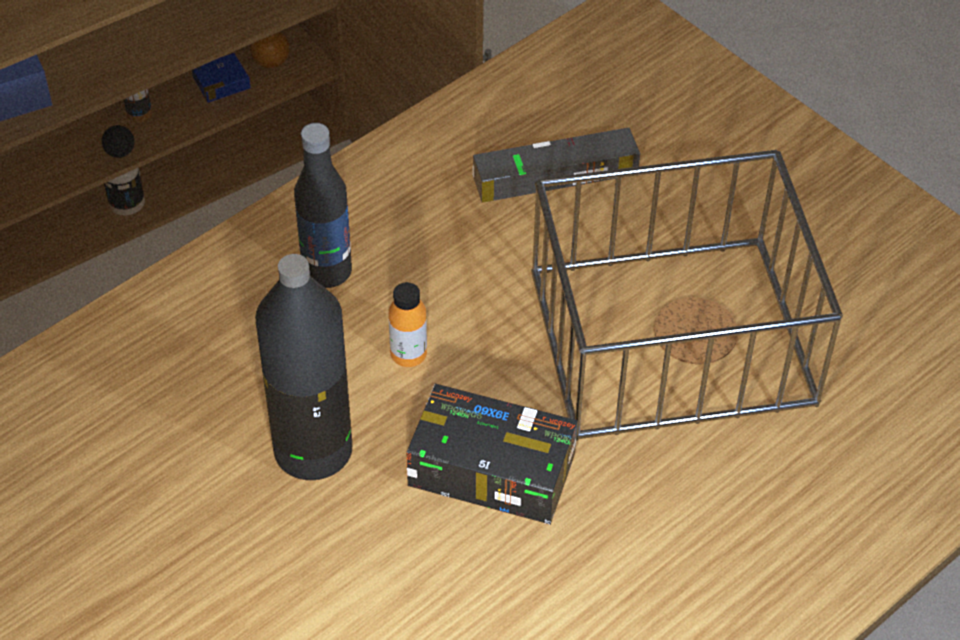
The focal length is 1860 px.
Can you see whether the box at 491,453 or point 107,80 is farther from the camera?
It would be point 107,80.
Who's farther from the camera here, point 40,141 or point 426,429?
The farther one is point 40,141.
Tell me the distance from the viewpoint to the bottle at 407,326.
Maybe 207 cm.
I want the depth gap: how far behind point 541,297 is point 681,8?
Roughly 158 cm.
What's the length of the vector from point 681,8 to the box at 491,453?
It comes to 197 cm.
